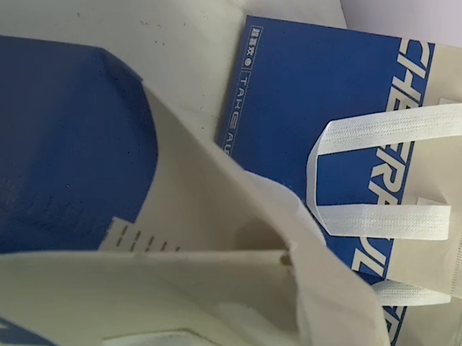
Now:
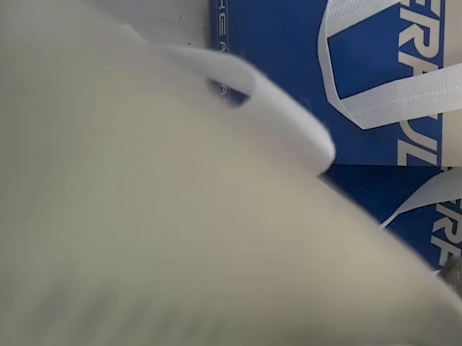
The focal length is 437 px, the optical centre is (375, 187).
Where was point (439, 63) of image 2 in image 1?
[398, 198]
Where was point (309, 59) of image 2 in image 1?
[299, 167]
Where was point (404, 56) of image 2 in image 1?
[373, 185]
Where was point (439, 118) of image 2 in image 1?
[390, 241]
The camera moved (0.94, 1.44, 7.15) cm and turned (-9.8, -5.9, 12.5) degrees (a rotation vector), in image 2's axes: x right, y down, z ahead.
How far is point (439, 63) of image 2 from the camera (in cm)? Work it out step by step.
In image 1: (398, 198)
Lens distortion: small, but non-square pixels can throw off triangulation
Depth ≈ 28.5 cm
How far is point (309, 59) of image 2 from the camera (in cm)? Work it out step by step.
In image 1: (299, 167)
Lens distortion: small, but non-square pixels can throw off triangulation
Depth ≈ 31.0 cm
